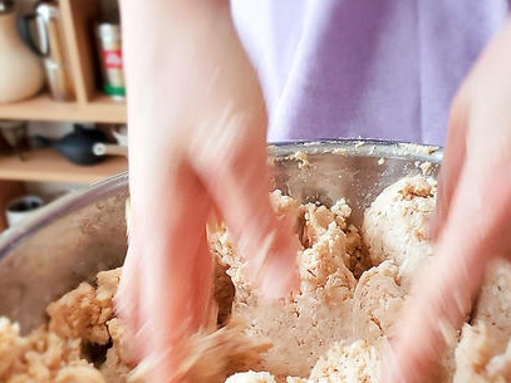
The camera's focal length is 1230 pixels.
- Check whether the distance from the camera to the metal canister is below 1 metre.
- No.
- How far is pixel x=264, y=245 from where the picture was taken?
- About 1.41 metres.
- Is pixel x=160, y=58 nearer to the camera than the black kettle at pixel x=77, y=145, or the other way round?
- Pixel x=160, y=58.
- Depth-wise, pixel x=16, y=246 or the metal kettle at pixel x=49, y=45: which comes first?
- Pixel x=16, y=246.
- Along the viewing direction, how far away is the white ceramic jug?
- About 2.78 metres.
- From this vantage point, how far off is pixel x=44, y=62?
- About 2.84 metres.
